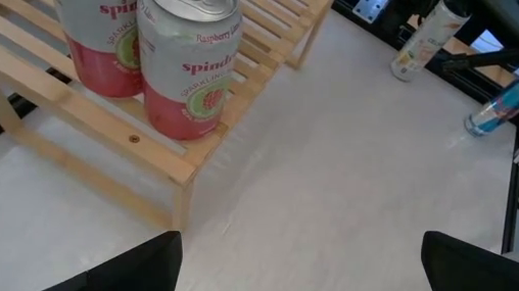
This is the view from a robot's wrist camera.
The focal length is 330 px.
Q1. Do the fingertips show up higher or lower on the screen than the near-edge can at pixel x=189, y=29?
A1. Lower.

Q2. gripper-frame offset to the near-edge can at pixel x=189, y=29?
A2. Left 5.6 centimetres, then up 7.6 centimetres, then forward 11.1 centimetres.

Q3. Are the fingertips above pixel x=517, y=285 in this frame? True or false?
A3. True.

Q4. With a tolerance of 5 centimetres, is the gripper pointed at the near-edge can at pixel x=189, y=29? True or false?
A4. False.

